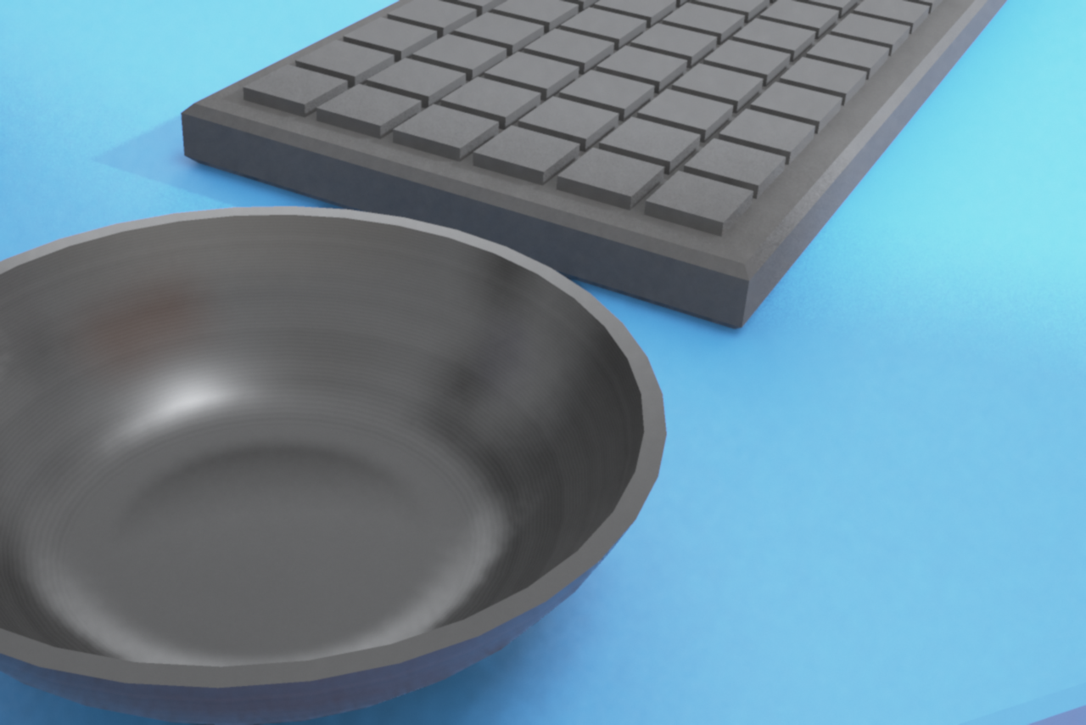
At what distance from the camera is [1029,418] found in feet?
0.83

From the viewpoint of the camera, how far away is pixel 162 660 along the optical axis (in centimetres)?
18.6

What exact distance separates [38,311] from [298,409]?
0.04 meters

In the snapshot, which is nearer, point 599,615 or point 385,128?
point 599,615

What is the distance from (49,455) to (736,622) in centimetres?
10.3

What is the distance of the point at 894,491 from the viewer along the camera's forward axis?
233 millimetres

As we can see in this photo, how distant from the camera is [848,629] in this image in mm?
205

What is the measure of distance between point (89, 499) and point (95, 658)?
0.215ft

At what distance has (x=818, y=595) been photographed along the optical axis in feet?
0.69

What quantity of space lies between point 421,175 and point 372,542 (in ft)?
0.34

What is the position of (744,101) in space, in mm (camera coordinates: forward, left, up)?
(325, -45, 59)

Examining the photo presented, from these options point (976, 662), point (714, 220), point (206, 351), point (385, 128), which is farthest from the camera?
point (385, 128)

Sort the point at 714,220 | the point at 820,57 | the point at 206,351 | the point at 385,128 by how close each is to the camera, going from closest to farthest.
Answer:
1. the point at 206,351
2. the point at 714,220
3. the point at 385,128
4. the point at 820,57

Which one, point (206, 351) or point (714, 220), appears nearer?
point (206, 351)

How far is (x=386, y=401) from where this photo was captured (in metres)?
0.23

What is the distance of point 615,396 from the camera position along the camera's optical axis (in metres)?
0.20

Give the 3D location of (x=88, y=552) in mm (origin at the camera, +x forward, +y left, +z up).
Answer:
(203, 64, -27)

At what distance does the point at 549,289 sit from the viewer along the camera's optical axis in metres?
0.22

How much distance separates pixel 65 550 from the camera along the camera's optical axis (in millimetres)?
203

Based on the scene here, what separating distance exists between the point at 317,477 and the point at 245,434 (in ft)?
0.05

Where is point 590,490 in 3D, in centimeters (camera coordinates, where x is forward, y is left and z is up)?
(19.8, -0.6, -1.8)

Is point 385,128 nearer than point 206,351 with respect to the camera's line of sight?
No

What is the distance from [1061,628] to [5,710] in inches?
5.69
